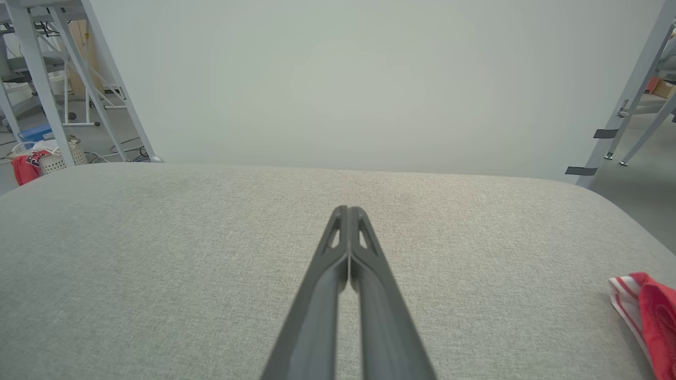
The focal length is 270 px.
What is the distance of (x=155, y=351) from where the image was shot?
0.21 m

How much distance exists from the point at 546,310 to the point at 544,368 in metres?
0.06

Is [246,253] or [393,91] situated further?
[393,91]

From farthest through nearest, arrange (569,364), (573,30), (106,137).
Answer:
1. (106,137)
2. (573,30)
3. (569,364)

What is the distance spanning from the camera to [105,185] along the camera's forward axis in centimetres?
44.2

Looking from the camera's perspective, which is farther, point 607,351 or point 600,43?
point 600,43

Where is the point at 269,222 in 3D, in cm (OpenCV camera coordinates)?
(-8.7, 4.1, 33.5)

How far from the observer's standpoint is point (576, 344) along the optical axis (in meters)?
0.20

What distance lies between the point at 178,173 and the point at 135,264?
0.22 metres

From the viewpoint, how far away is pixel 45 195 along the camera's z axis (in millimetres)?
427

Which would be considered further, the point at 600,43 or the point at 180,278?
the point at 600,43

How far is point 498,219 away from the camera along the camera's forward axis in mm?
335

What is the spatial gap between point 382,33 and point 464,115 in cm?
25.0

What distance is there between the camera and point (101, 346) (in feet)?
0.70

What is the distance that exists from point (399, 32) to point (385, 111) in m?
0.16

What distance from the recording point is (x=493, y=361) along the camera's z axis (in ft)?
0.64

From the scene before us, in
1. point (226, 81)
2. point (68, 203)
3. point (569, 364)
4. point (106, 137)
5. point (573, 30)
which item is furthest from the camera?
point (106, 137)

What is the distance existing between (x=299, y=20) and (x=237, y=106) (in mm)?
260

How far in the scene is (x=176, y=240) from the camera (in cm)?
31.2

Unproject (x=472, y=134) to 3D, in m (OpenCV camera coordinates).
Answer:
(0.308, -0.127, 0.596)

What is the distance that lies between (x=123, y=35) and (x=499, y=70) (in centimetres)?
86.9

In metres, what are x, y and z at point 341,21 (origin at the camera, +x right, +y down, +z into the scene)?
(0.006, -0.339, 0.521)

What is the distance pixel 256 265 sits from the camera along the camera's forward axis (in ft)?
0.91
